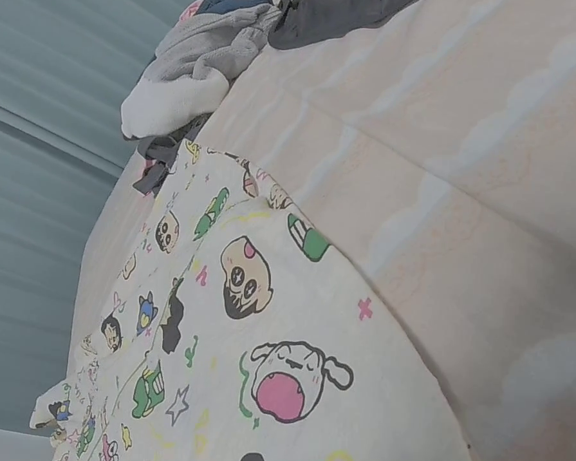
how far away is point (327, 181) from the camera in this shot
Answer: Roughly 177 millimeters
Tell me the distance from the viewpoint to point (181, 349).
Answer: Roughly 205 millimeters
Point (543, 378) or point (472, 324), which one's closer?
Answer: Point (543, 378)
So how far is point (349, 32) from point (472, 324)?
Answer: Roughly 277 millimeters
From the camera's point of view, which is nearer: point (141, 217) or point (177, 428)?
Answer: Point (177, 428)
I'd like the distance from the camera to point (349, 32).
Answer: Roughly 278 millimeters
